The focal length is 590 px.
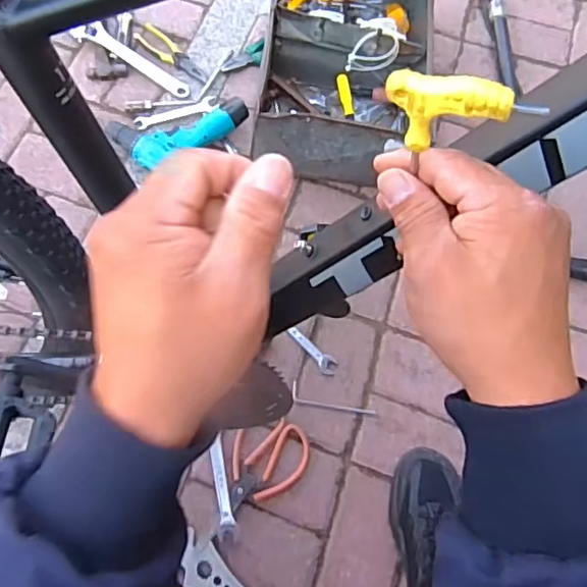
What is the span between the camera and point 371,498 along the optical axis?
2.862 feet

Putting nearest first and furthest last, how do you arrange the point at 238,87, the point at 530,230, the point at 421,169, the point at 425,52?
the point at 530,230 → the point at 421,169 → the point at 425,52 → the point at 238,87

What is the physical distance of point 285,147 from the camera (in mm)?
880

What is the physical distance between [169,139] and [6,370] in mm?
565

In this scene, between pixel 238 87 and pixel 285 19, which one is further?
pixel 238 87

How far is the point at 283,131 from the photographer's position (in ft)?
2.821

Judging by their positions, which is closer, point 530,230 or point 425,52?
point 530,230

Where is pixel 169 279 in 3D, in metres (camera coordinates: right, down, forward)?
(-0.050, -0.007, 0.233)

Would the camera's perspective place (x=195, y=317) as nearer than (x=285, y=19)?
Yes

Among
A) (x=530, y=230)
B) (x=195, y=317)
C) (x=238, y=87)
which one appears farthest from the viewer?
(x=238, y=87)

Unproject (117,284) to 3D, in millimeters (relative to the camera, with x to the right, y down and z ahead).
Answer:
(-75, -5, 245)

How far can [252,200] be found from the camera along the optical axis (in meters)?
0.248

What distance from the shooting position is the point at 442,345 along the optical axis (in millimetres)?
298

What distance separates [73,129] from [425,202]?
0.741 feet

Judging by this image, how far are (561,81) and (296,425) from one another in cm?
63.2

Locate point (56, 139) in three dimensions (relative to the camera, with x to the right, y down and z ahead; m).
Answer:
(-0.155, -0.101, 0.358)

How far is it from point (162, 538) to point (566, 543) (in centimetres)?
18.9

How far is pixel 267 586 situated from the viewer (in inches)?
32.72

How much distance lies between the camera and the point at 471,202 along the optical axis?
0.293 meters

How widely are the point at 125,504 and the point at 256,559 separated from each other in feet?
2.035

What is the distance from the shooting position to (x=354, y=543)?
0.853 meters

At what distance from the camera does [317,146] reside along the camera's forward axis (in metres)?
0.881

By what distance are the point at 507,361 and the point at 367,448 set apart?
0.630 m
